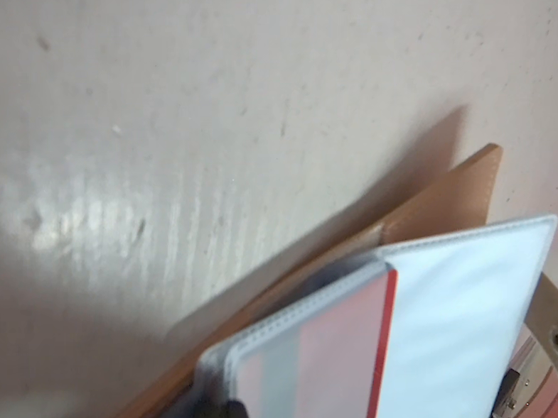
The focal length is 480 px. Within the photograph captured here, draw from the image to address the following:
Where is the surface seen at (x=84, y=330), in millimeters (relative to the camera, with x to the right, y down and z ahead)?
(-30, 17, 72)

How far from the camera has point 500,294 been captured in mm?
166

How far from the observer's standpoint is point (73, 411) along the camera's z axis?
78mm

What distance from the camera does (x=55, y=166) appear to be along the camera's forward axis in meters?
0.06

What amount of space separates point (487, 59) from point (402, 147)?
5.0 cm

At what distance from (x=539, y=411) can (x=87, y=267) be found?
876mm

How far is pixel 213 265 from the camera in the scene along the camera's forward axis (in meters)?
0.09

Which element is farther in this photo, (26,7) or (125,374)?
(125,374)

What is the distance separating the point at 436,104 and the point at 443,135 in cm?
1.6

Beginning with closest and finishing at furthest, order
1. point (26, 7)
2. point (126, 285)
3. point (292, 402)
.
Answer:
point (26, 7) < point (126, 285) < point (292, 402)

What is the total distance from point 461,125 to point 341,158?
0.234 ft

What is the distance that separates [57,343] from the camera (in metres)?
0.07

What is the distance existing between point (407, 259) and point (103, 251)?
85 mm

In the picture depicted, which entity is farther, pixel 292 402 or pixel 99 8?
pixel 292 402

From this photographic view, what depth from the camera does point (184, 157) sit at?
0.07 meters

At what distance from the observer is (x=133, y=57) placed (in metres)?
0.06

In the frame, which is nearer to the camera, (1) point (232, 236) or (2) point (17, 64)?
(2) point (17, 64)

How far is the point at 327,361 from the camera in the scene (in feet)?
0.40

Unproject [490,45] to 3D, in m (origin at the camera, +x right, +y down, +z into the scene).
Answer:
(0.064, -0.048, 0.154)

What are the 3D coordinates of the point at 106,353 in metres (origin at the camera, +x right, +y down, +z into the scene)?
(-0.029, 0.022, 0.078)

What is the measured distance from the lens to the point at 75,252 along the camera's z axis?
6.5cm

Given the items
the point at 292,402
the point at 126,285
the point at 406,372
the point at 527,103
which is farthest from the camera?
the point at 527,103
